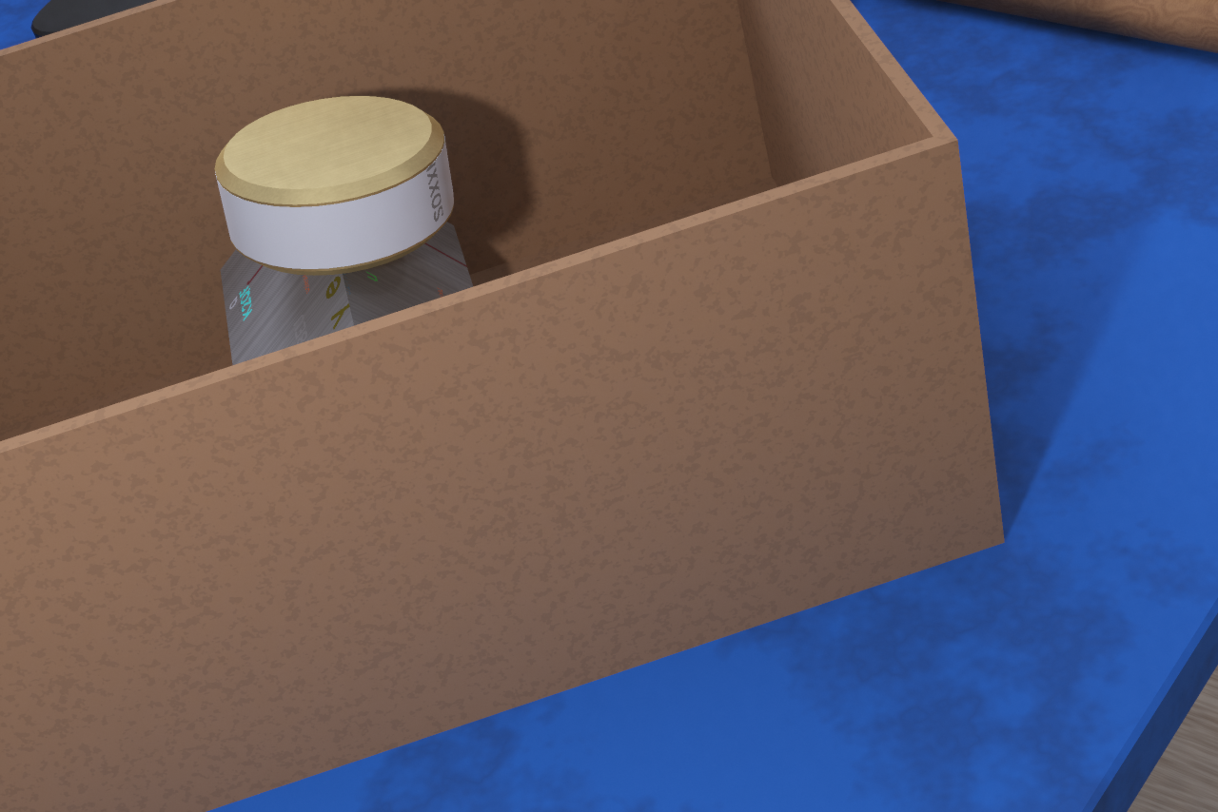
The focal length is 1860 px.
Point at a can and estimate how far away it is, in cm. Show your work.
Position in the image: (335, 184)
Opposite edges: (224, 208), (448, 163)
Size in pixels = √((448 - 224)² + (208 - 163)²) = 228 px
True size ≈ 8.2 cm
Depth = focal length × true size / size in pixels = 1860 × 8.2 / 228 = 66.9 cm
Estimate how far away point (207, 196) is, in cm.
78.2
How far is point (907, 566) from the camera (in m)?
0.65
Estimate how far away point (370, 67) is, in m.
0.76
